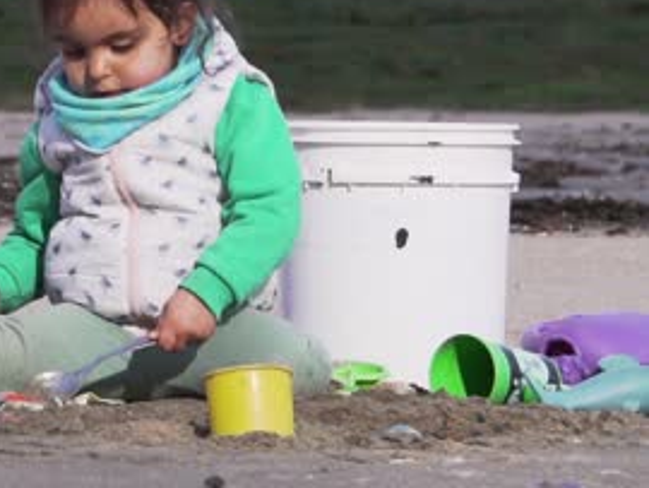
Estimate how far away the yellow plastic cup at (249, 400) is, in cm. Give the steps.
Edges: (206, 400), (294, 400)
Real size ≈ 16.5 cm
Size in the image = 294 − 206 = 88 px
Focal length ≈ 5100 px
Depth = focal length × real size / size in the image = 5100 × 16.5 / 88 = 956.2 cm
